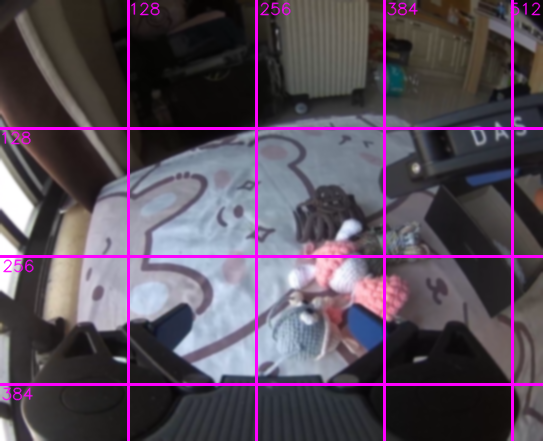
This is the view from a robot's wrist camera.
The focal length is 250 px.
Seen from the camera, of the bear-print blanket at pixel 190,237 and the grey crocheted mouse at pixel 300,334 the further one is the bear-print blanket.
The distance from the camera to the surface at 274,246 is 31.0 centimeters.
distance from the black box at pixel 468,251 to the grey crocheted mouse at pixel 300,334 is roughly 23.4 centimeters
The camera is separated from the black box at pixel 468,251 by 24.3 centimeters.
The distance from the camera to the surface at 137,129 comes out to 68.5 centimeters.
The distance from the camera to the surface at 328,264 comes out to 23.7 centimeters.
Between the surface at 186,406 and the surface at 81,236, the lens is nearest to the surface at 186,406.
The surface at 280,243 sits 31.2 centimeters from the camera.
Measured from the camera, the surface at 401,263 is 27.9 centimeters away.
